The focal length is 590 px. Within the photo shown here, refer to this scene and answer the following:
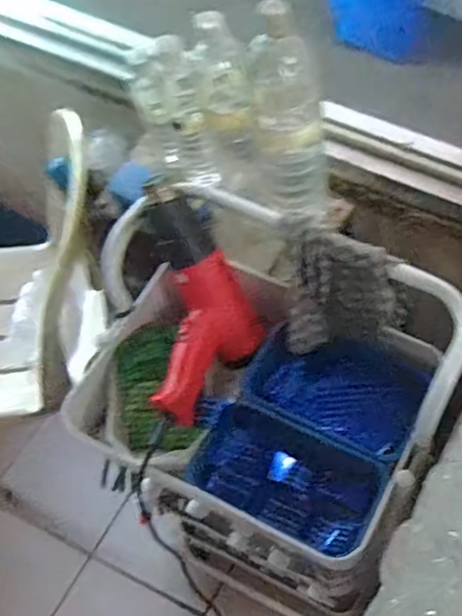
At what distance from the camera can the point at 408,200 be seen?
865 millimetres

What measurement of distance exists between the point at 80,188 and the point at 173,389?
351mm

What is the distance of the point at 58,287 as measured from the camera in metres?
0.871

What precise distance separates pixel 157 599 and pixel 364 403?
0.785 metres

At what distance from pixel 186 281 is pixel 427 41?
1.823 metres

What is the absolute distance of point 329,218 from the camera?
86.2 cm

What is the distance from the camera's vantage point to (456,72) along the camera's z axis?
2152mm

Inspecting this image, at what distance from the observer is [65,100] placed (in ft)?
3.673

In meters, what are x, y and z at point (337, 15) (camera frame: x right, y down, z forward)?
(0.399, -0.956, 2.233)

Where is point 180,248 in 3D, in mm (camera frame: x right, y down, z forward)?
(-48, -57, 734)

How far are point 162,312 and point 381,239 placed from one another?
1.157 feet

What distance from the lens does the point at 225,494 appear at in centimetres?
69.4

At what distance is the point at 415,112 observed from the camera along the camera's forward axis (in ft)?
7.628

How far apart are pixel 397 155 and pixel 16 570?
1.154 m

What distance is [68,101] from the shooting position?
3.668 feet

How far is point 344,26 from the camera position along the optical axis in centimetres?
227.7

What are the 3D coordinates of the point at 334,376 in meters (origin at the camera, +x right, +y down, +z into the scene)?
(0.137, 0.092, 0.744)

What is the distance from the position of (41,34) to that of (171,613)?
1078 mm
